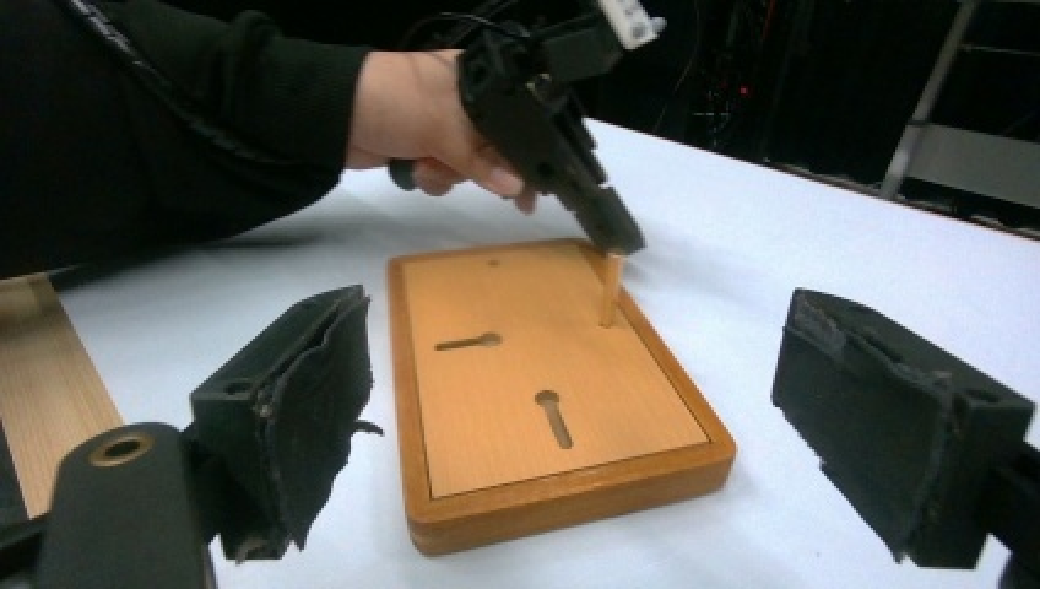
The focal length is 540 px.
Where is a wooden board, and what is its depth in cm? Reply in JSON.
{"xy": [513, 474], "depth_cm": 18.8}
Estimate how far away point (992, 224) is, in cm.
155.5
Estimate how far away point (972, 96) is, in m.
1.46
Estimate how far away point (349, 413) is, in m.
0.09
